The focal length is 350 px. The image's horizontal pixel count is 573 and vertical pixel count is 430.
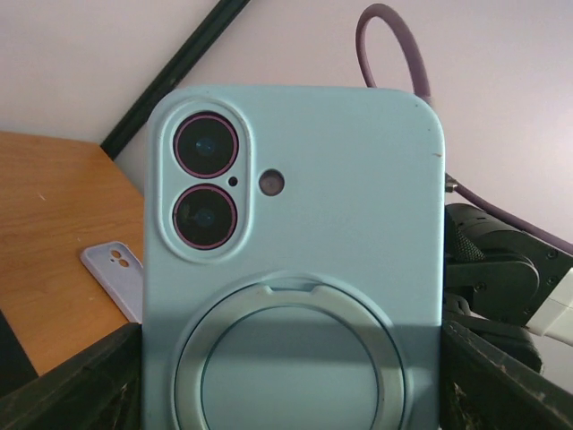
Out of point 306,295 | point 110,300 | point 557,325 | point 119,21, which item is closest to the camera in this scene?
point 306,295

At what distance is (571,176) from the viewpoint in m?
0.549

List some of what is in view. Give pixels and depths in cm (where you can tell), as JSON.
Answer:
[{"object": "lilac case", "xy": [114, 273], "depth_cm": 47.1}, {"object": "phone", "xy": [206, 146], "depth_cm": 8.1}, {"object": "purple cable", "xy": [413, 54]}]

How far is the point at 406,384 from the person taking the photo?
79 millimetres

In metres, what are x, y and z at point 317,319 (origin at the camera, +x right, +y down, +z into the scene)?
(0.007, 0.023, 0.077)

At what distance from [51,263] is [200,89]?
430 millimetres

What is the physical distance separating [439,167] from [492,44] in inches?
24.44

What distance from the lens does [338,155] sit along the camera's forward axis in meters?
0.082

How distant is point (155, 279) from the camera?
0.259ft

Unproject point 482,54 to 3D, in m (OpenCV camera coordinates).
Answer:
(0.322, -0.263, 0.562)

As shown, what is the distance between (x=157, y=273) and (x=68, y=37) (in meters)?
0.547

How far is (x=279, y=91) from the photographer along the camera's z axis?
82 millimetres

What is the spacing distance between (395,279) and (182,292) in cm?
4.8

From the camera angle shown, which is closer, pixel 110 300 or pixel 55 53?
pixel 110 300

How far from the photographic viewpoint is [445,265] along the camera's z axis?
0.655 ft

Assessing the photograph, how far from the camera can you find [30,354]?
1.074 ft

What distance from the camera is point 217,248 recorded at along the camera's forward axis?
79 millimetres

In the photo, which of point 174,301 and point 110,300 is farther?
point 110,300
